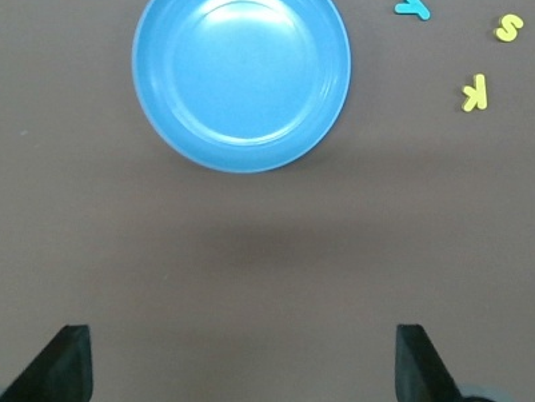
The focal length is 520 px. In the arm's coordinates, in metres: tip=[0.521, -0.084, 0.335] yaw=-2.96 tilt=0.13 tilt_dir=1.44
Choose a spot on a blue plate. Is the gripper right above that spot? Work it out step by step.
Blue plate: at (242, 51)
Where the gripper would land: (281, 131)
Offset right in the picture: about -0.035 m
Offset up in the picture: about 0.076 m
Picture right, in the arm's axes = (cos(yaw), sin(yaw)) = (cos(-2.96), sin(-2.96)) = (-0.984, -0.181)
Picture up, in the arm's axes = (-sin(yaw), cos(yaw)) = (0.181, -0.984)
Move = offset right * picture right + offset up * picture up = -0.035 * (-0.984, -0.181) + 0.076 * (0.181, -0.984) = (0.048, -0.068) m
Target = tip + move = (0.521, -0.084) + (0.048, -0.068) = (0.569, -0.152) m
Length of the move = sqrt(0.048^2 + (-0.068)^2) = 0.083 m
Lined up (within 0.02 m)? 0.083 >= 0.02, so no
